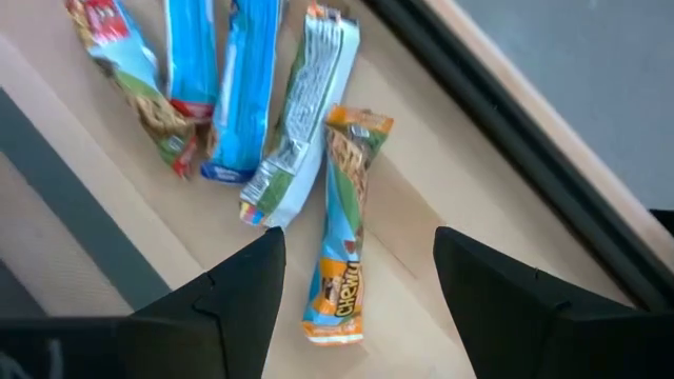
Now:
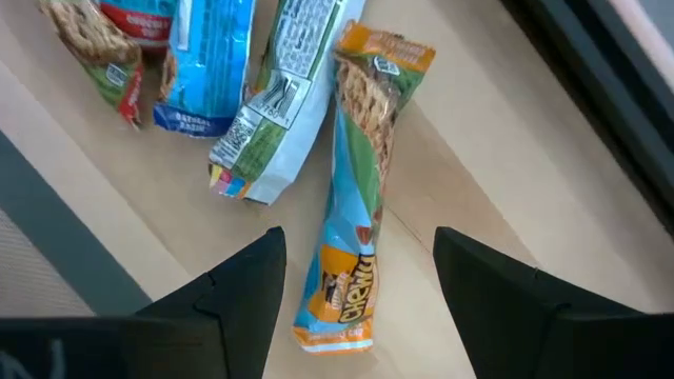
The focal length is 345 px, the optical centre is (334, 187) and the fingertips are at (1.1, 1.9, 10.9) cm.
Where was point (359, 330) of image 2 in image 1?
[352, 326]
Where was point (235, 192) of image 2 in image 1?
[257, 221]
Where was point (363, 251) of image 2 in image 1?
[350, 259]
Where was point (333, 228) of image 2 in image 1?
[328, 245]
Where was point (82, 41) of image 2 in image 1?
[156, 122]
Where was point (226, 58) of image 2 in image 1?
[252, 129]
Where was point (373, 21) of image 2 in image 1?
[349, 103]
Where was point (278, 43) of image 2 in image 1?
[287, 119]
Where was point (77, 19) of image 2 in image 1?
[154, 109]
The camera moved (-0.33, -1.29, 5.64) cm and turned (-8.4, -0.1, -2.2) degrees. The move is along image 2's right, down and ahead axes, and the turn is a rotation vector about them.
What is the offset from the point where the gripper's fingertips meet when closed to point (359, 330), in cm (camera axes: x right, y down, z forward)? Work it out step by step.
In image 1: (352, 326)
Lens distortion: small
With the camera's turn undone = (352, 326) rotated by (8.4, 0.1, 2.2) degrees = (348, 271)
Disparity in y = 271 − 330 = -59 px
Pixels from centre = 271 − 187 = 84 px
Depth = (focal length × move down − pixels from centre × move ahead) / disparity = (345 × (-1.29) − 84 × 5.64) / (-59) = (-445.05 − 473.76) / (-59) = -918.81 / (-59) = 15.6 cm
Right of the camera = (x − centre x) × depth / focal length = (359 − 334) × 15.6 / 345 = 1.1 cm
Down from the camera = (y − centre y) × depth / focal length = (330 − 187) × 15.6 / 345 = 6.5 cm
Offset = (right, down, depth) − fingertips = (1.1, 6.5, 15.6) − (1.1, 1.9, 10.9) = (0.0, 4.6, 4.7) cm
Is that point where the fingertips would close? no
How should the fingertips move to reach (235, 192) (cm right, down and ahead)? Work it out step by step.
In image 1: (257, 221)
Lens distortion: small
With the camera's turn undone = (257, 221) rotated by (8.4, 0.1, 2.2) degrees = (258, 167)
Disparity in y = 167 − 192 = -25 px
Pixels from centre = 167 − 187 = -20 px
Depth = (focal length × move down − pixels from centre × move ahead) / disparity = (345 × (-1.29) − (-20) × 5.64) / (-25) = (-445.05 − (-112.8)) / (-25) = -332.25 / (-25) = 13.3 cm
Right of the camera = (x − centre x) × depth / focal length = (235 − 334) × 13.3 / 345 = -3.8 cm
Down from the camera = (y − centre y) × depth / focal length = (192 − 187) × 13.3 / 345 = 0.2 cm
Offset = (right, down, depth) − fingertips = (-3.8, 0.2, 13.3) − (1.1, 1.9, 10.9) = (-4.9, -1.7, 2.4) cm
Is that point where the fingertips would close? no
